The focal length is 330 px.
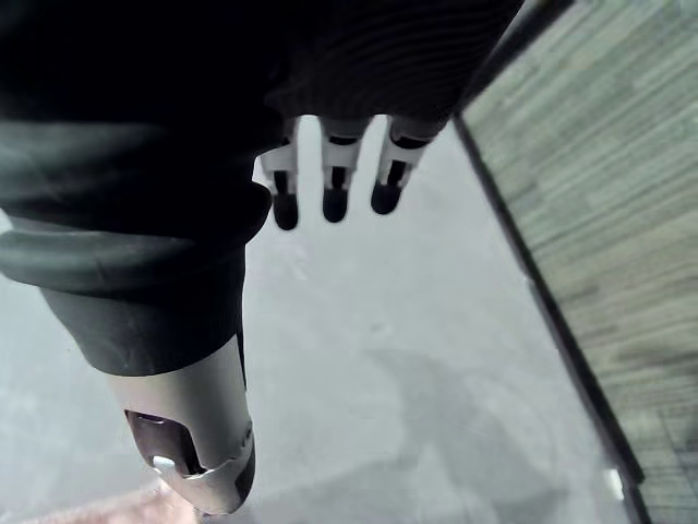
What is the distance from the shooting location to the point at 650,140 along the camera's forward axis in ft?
1.489

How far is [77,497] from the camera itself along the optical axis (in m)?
0.209

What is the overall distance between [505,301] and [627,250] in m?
0.181

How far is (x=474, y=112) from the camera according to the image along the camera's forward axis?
0.687m

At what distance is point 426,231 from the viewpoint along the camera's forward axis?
0.502m

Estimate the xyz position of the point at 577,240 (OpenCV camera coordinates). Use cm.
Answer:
(38.3, -5.3, 53.3)

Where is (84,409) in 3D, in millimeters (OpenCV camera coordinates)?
(-180, 96, 230)

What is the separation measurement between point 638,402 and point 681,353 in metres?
0.090

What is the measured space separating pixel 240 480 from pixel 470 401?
0.355 meters

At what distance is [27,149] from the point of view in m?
0.042

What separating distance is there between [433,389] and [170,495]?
0.273 metres

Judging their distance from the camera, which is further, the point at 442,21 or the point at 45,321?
the point at 45,321

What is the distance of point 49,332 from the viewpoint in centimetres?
23.9

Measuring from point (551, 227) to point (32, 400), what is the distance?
68.7 cm

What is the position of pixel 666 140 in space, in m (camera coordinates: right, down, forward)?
(0.441, -0.180, 0.439)

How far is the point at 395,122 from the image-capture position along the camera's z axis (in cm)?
10.1

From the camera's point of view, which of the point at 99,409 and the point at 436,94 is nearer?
the point at 436,94

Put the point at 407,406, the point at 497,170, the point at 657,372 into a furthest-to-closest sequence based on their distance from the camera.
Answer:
the point at 497,170 > the point at 657,372 > the point at 407,406

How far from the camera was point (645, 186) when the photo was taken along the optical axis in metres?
0.459

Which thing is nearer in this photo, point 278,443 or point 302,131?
point 278,443

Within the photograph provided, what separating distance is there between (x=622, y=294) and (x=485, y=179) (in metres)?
0.310

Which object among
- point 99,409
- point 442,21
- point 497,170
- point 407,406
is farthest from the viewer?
point 497,170

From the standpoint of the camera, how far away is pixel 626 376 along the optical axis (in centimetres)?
47.6
